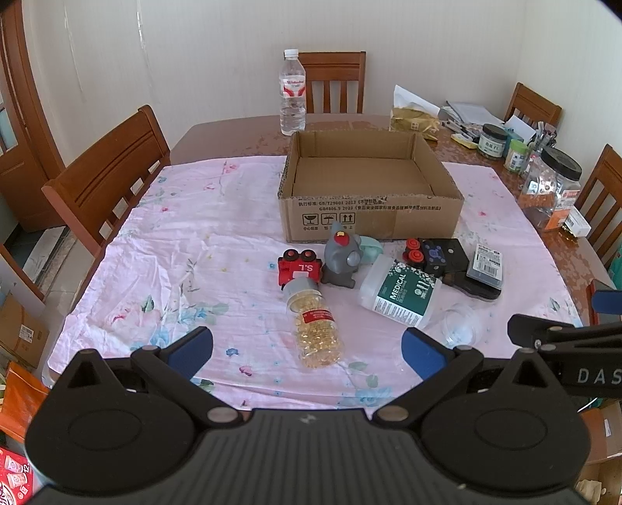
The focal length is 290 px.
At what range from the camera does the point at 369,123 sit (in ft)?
2.377

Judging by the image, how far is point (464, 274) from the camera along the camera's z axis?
1.128ft

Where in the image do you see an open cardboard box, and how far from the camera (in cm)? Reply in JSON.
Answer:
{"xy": [369, 218], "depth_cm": 37.3}

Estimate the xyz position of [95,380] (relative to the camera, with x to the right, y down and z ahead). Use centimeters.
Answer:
(-7.0, 3.9, 7.1)

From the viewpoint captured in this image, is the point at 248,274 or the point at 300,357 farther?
the point at 248,274

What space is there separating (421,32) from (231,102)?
40.96 inches

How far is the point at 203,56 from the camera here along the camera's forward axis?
1.104 m

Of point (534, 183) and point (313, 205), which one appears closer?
point (313, 205)

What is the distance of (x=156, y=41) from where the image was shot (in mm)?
995

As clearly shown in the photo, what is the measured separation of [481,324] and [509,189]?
15.25 inches

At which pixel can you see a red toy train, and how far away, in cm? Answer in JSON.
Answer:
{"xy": [300, 268], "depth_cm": 34.1}

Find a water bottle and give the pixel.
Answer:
(292, 97)

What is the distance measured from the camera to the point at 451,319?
274 millimetres

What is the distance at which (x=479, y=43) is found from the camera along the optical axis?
0.989m

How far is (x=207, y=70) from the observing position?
116.3 cm

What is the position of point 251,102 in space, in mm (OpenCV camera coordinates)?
(-289, -818, 1317)

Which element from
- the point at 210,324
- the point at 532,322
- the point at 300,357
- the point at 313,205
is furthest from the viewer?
the point at 313,205

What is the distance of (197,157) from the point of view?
618 mm

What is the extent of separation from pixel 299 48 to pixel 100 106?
1.193m

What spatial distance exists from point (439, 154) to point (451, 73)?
40.29 inches
